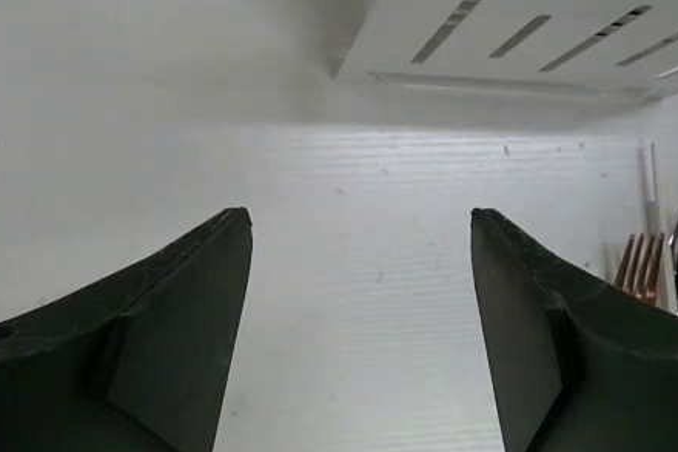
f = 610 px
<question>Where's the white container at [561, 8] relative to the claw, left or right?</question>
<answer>Right</answer>
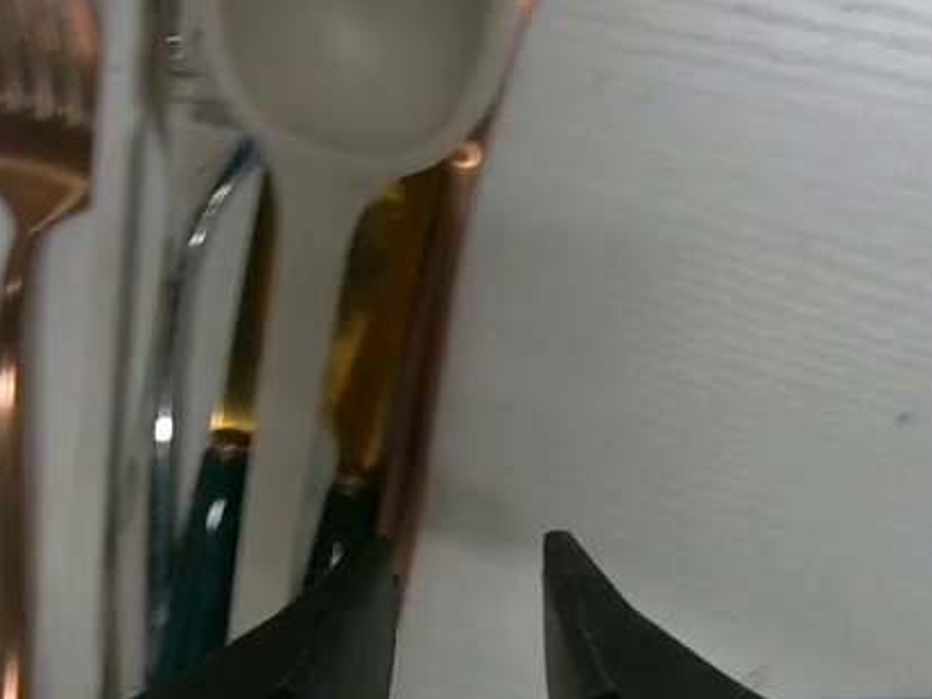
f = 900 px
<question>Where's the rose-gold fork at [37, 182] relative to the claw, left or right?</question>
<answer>Left</answer>
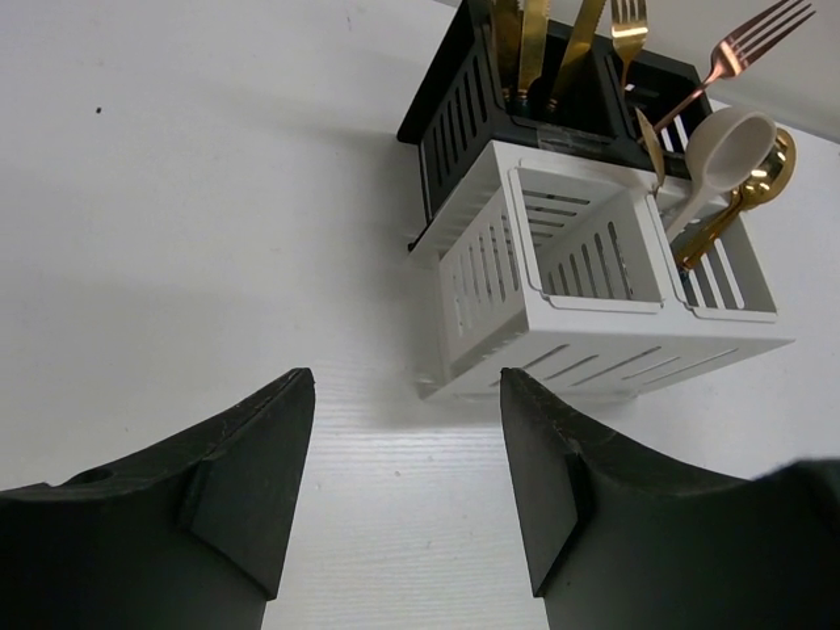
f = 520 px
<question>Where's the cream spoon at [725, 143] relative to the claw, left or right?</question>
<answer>Right</answer>
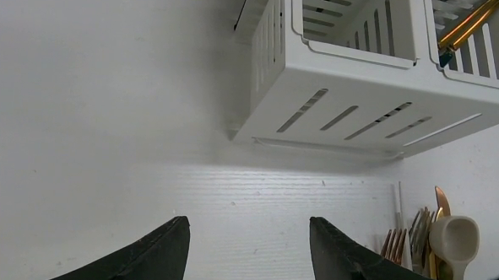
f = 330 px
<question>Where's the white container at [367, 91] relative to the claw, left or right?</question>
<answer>Right</answer>
